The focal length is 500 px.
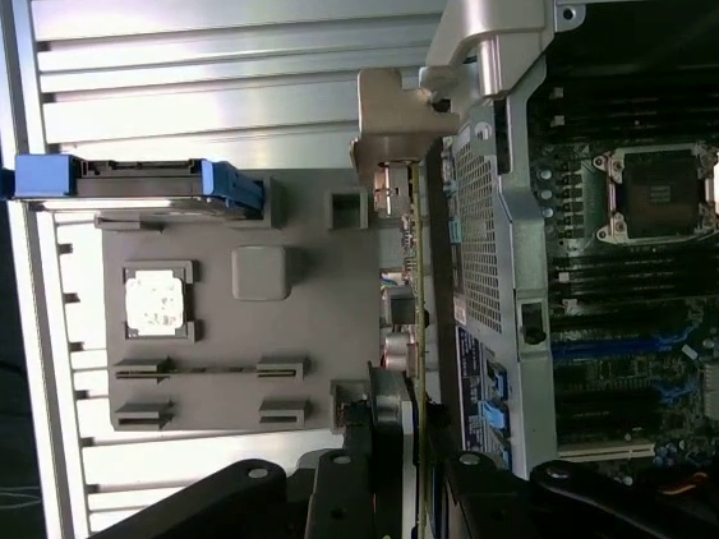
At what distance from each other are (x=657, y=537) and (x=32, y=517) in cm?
160.4

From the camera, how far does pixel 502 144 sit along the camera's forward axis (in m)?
0.252

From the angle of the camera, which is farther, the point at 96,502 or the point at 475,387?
the point at 96,502

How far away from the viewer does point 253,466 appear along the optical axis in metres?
0.102

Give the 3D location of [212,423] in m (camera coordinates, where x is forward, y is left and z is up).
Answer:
(0.404, 0.118, -0.124)

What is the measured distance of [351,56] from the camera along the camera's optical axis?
39.7cm

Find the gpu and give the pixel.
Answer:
(402, 256)

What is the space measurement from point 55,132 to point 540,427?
413 mm

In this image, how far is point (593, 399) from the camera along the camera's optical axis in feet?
1.282

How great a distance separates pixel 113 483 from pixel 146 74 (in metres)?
0.336

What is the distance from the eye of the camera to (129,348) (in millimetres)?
398

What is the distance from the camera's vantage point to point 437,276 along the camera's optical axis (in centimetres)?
38.9

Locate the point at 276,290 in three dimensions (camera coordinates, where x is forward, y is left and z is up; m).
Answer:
(0.260, 0.043, -0.011)

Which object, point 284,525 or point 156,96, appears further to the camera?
point 156,96

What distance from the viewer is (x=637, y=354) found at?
1.277 ft

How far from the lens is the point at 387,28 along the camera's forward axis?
1.296 ft

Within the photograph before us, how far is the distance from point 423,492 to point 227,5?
394mm

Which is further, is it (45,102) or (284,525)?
(45,102)
